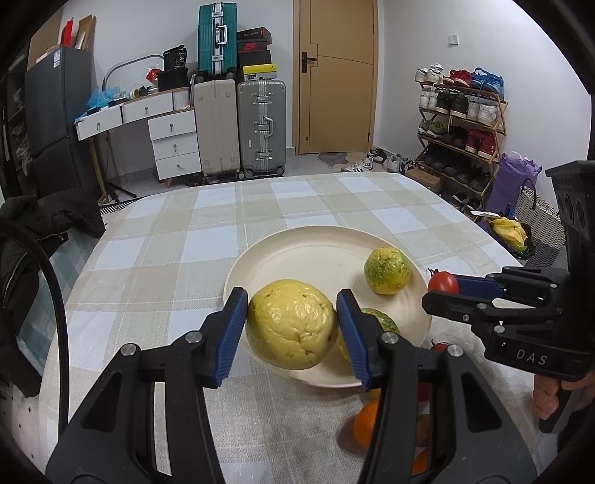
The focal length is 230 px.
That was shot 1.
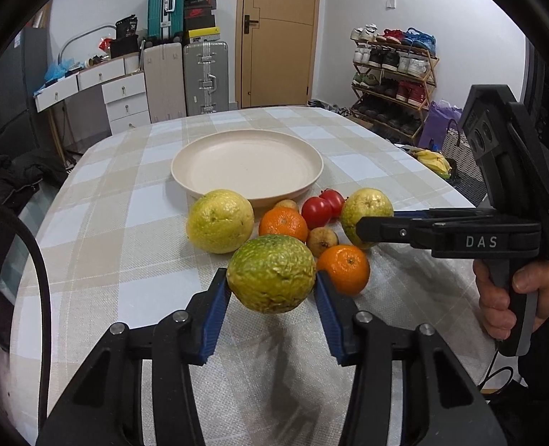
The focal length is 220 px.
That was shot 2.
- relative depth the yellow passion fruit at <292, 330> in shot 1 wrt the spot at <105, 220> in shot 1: -107.8 centimetres
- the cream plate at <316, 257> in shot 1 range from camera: 25.9 centimetres
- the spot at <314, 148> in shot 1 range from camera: 222.0 centimetres
